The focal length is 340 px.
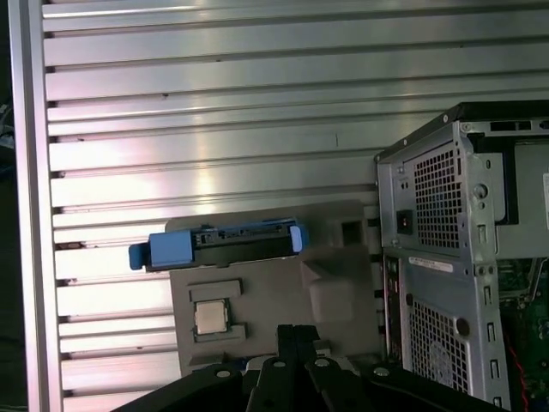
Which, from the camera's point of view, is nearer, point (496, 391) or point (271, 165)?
point (496, 391)

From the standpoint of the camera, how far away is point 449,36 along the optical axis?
394 millimetres

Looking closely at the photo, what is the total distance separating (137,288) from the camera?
14.71 inches

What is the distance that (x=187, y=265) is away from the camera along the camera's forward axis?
22.0 centimetres

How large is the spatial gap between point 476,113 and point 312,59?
8.80 inches

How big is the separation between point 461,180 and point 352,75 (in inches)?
8.71

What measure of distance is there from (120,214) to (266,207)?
162mm

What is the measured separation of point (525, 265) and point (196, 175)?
36.9cm

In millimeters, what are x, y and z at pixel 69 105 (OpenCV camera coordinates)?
(-231, -119, 382)

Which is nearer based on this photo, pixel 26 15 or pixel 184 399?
pixel 184 399

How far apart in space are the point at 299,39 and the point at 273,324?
323 mm

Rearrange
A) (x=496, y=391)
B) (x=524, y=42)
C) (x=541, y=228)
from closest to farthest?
(x=496, y=391) → (x=541, y=228) → (x=524, y=42)

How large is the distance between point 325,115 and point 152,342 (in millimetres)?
318

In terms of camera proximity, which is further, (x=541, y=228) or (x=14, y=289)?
(x=14, y=289)

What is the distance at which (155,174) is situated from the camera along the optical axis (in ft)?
1.246

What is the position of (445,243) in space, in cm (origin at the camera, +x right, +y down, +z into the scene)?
(13.7, 2.6, 26.7)

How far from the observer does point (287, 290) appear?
0.369 metres

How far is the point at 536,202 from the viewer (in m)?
0.225

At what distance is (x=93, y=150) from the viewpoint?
1.245ft

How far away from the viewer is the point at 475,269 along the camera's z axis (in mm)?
208

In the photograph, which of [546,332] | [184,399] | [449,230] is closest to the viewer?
[184,399]

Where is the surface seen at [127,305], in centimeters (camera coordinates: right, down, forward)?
(-16.0, 10.6, 37.3)

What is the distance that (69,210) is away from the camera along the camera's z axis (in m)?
0.379
